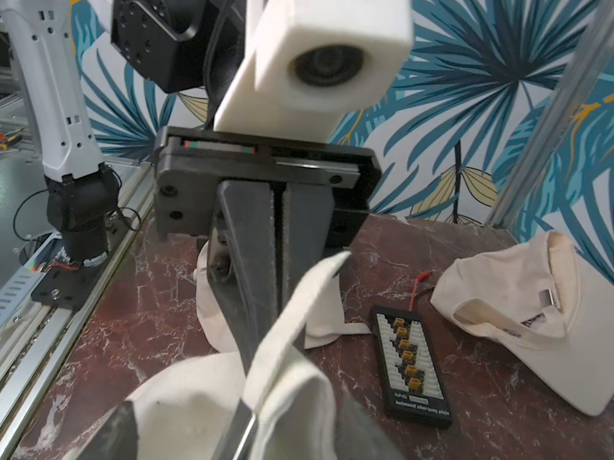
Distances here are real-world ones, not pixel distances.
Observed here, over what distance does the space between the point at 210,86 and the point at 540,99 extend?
0.73 meters

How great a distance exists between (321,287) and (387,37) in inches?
2.81

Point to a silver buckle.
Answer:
[235,449]

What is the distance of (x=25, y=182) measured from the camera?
60.1 cm

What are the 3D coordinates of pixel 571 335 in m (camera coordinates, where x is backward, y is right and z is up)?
(-0.532, 0.326, -0.124)

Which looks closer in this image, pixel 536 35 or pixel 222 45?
pixel 222 45

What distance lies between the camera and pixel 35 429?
1.028 feet

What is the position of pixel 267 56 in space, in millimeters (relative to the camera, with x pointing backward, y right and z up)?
(-94, -11, 44)

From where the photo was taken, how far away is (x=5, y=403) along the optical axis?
32.0cm

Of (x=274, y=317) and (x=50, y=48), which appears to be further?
(x=50, y=48)

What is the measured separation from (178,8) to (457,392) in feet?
1.58

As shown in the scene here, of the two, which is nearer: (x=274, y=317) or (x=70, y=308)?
(x=274, y=317)

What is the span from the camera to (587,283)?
1.793 feet

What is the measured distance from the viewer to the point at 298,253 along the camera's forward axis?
0.443ft

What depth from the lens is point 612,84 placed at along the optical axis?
667mm

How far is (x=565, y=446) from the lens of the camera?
0.45 meters

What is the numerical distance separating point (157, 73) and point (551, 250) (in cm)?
56.7

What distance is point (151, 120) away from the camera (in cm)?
70.8
